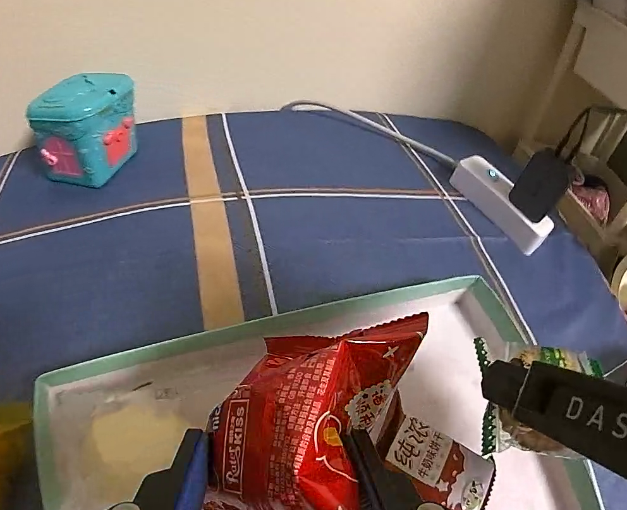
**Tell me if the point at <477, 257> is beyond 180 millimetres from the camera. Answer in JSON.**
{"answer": true}

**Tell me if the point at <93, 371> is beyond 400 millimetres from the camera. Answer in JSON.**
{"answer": false}

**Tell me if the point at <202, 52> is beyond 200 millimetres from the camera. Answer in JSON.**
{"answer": true}

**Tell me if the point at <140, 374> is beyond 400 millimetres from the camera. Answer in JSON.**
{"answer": false}

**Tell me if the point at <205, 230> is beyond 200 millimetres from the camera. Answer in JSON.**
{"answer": true}

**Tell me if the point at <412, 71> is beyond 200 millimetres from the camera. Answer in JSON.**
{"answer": true}

